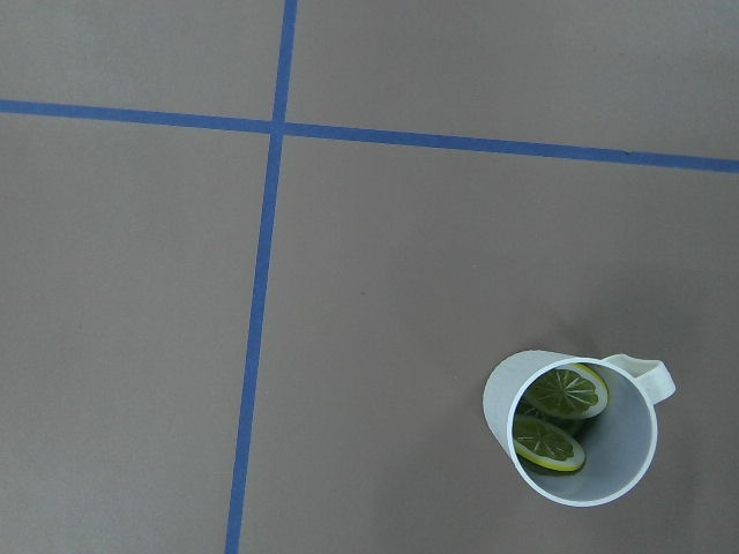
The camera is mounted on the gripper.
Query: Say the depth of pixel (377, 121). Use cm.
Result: 40.9 cm
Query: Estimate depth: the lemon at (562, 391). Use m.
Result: 0.358 m
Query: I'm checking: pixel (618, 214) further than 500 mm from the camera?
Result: no
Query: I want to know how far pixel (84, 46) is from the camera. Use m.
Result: 0.419 m
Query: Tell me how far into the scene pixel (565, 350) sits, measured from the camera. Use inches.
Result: 15.5 in
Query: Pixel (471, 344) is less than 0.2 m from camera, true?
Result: no
